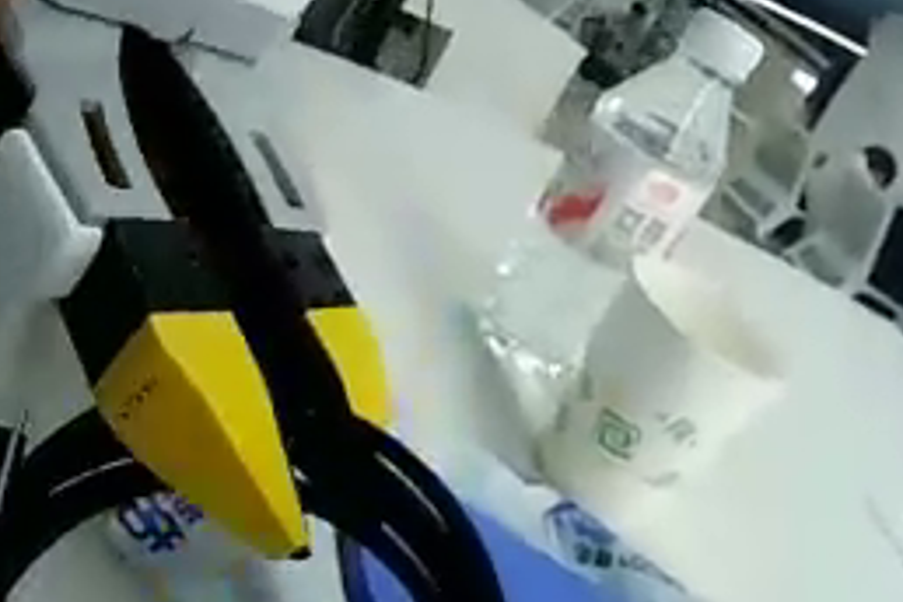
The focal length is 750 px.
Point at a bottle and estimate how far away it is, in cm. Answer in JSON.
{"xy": [628, 194], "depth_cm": 28.7}
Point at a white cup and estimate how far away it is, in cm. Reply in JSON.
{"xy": [680, 372], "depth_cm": 23.7}
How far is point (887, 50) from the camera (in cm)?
430.1
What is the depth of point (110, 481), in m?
0.141
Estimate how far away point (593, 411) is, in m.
0.263
